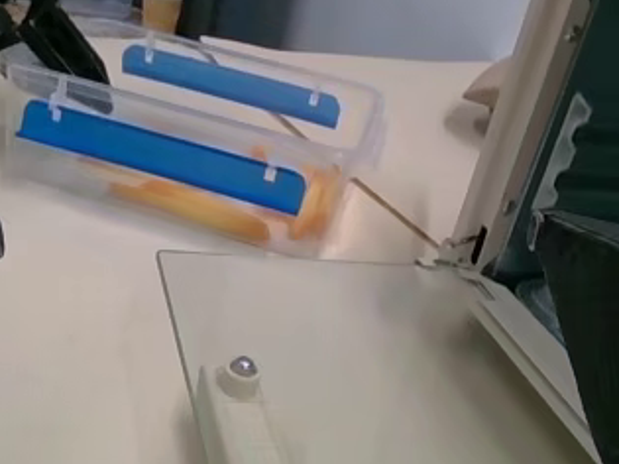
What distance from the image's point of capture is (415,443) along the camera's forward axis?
28.8 cm

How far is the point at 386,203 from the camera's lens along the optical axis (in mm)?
487

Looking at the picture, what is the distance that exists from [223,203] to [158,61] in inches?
4.98

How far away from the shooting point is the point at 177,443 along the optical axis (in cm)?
26.1

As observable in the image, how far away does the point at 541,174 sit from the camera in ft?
1.066

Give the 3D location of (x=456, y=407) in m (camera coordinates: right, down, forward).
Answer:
(0.056, 0.068, 0.312)

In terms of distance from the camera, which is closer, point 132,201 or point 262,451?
point 262,451

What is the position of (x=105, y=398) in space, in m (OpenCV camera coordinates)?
(-0.072, 0.058, 0.271)

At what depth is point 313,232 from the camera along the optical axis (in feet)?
1.263

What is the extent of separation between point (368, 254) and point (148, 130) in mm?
136

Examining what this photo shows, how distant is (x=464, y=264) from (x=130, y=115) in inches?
6.56

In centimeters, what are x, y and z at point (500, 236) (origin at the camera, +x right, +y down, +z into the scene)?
(7.9, 0.2, 33.6)

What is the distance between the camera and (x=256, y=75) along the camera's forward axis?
1.535 ft

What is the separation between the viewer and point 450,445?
0.292 metres

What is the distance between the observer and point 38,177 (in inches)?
15.46

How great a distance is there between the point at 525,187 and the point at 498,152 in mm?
19

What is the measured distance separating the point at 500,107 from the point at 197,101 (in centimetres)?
23.5

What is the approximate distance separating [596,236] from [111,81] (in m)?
0.413

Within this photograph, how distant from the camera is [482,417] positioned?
310 mm
